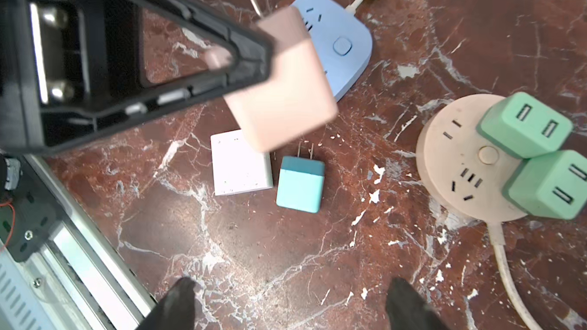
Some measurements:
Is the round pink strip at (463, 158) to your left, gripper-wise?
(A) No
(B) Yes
(A) No
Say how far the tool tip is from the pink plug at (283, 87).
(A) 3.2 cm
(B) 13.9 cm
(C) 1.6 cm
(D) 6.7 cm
(D) 6.7 cm
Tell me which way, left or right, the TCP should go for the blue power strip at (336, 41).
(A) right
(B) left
(A) right
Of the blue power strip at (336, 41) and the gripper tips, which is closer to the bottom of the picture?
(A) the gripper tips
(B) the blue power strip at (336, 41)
(A) the gripper tips
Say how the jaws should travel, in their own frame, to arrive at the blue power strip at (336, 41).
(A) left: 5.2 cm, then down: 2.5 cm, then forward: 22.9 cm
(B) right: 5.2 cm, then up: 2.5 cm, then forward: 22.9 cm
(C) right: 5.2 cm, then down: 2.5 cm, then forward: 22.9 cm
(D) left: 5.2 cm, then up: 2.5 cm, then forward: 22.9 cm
(B) right: 5.2 cm, then up: 2.5 cm, then forward: 22.9 cm
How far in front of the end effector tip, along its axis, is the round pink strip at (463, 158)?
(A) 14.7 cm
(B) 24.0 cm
(A) 14.7 cm
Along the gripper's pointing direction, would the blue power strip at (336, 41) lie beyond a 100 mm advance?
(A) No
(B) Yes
(B) Yes
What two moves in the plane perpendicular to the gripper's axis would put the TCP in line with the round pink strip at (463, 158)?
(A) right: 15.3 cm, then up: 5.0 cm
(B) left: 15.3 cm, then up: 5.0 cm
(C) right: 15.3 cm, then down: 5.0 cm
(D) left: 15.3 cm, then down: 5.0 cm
(C) right: 15.3 cm, then down: 5.0 cm
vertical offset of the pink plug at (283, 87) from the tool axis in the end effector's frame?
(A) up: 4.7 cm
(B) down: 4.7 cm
(A) up: 4.7 cm
